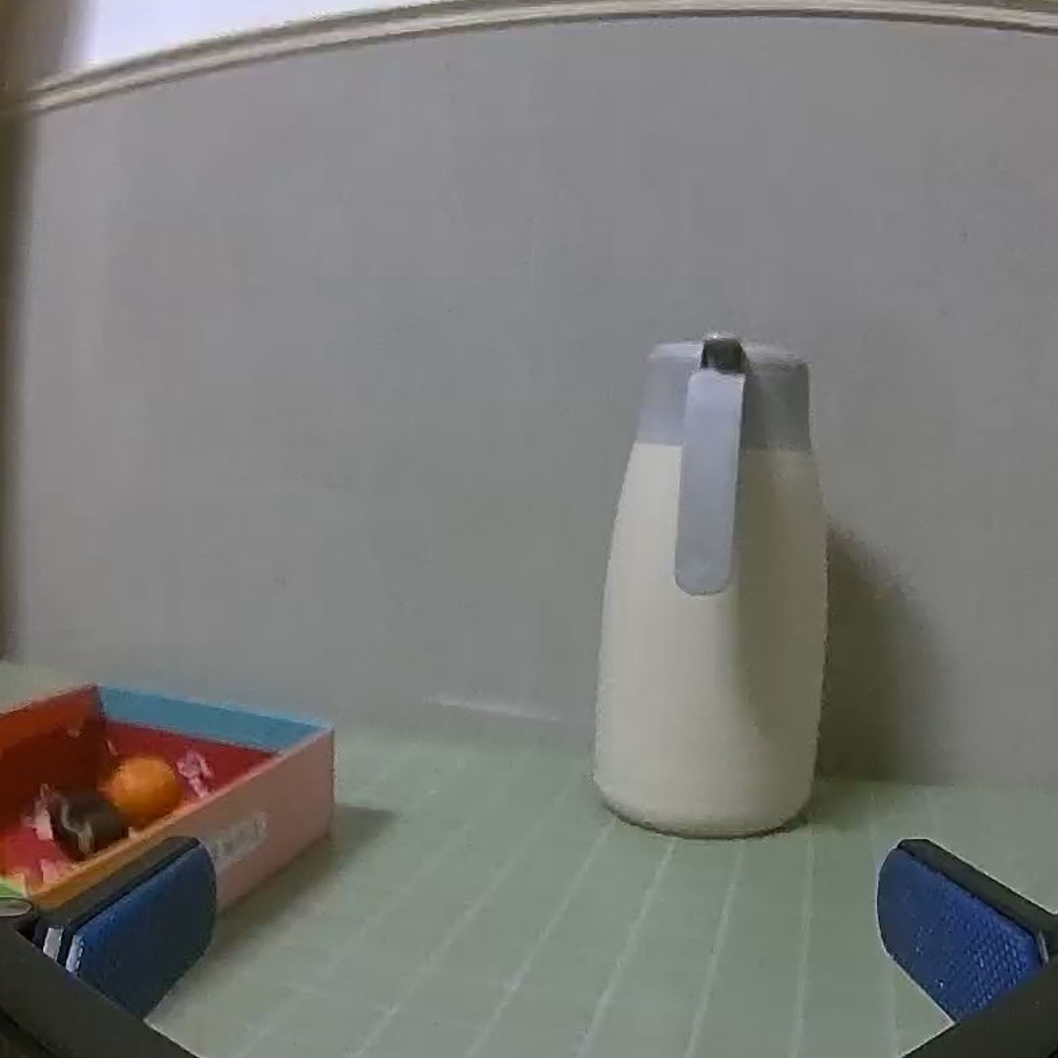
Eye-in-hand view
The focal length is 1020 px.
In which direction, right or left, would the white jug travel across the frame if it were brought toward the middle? Left.
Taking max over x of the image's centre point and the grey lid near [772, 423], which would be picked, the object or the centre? The object.
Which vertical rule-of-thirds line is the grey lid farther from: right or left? Left.
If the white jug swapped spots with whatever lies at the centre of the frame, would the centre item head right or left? Right.
